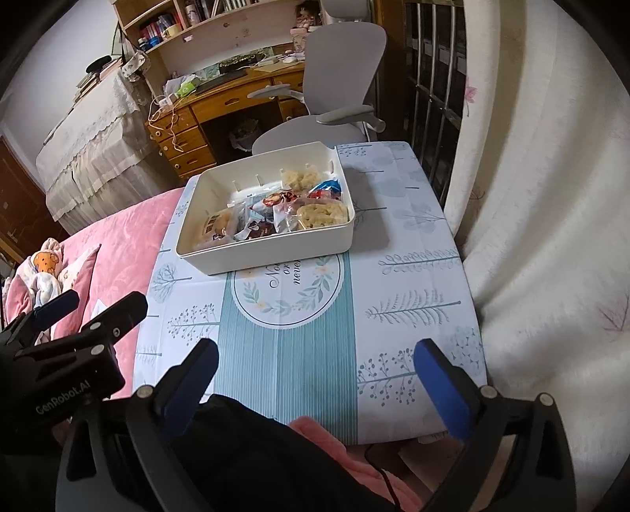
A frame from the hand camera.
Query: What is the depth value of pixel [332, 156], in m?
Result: 0.49 m
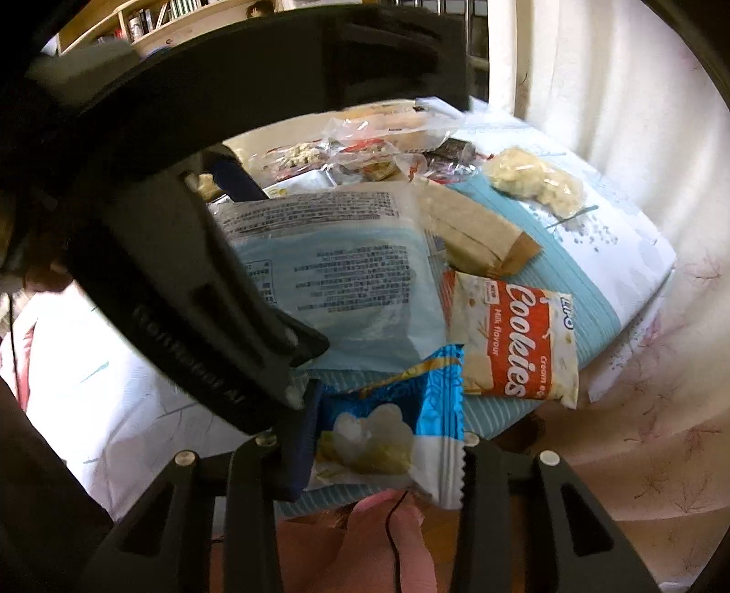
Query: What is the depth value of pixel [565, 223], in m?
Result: 0.18 m
